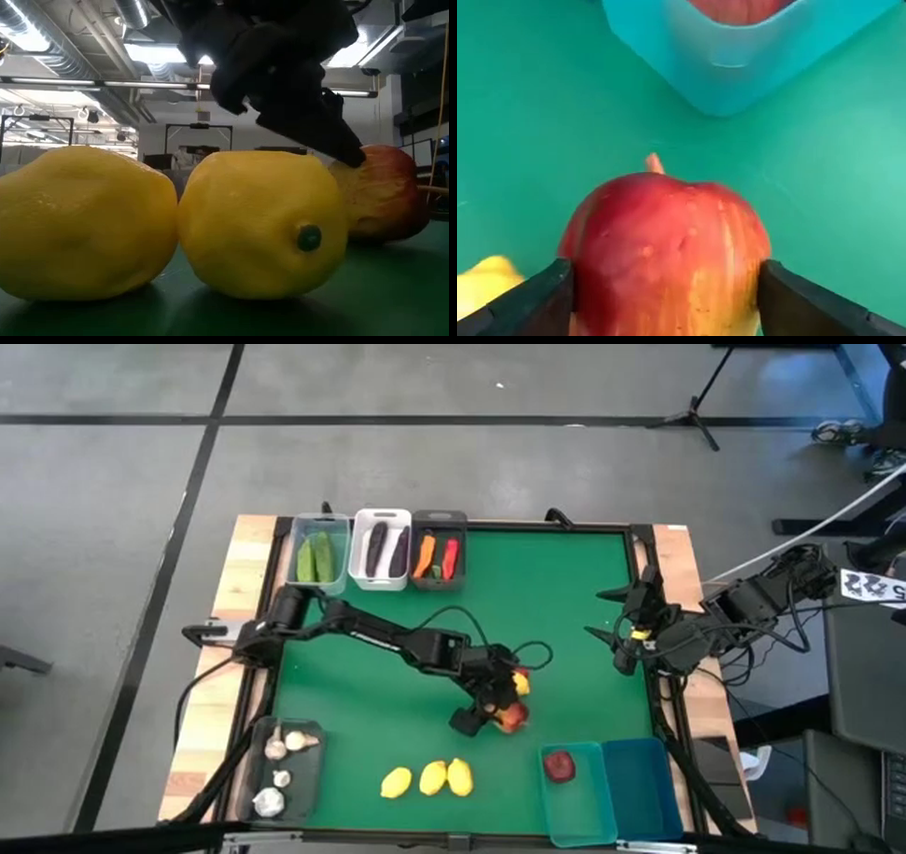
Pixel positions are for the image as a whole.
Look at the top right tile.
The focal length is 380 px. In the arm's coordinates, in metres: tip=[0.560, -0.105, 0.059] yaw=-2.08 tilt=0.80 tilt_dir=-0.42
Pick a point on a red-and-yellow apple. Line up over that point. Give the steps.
Red-and-yellow apple: at (666, 288)
Spot straight below the gripper: (669, 274)
Gap right in the picture ~ -0.001 m
Gap up in the picture ~ -0.006 m
Picture right, in the arm's axes = (cos(yaw), sin(yaw)) = (cos(-2.08), sin(-2.08)) = (-0.487, -0.873)
Picture up, in the arm's axes = (-sin(yaw), cos(yaw)) = (0.873, -0.487)
Move = gap right * picture right + gap up * picture up = -0.001 * (-0.487, -0.873) + (-0.006) * (0.873, -0.487) = (-0.005, 0.004) m
Goal = tip + move = (0.560, -0.105) + (-0.005, 0.004) = (0.555, -0.101) m
Distance to move = sqrt((-0.005)**2 + 0.004**2) = 0.006 m
Already lined up (within 0.02 m)? 0.006 < 0.02, so yes
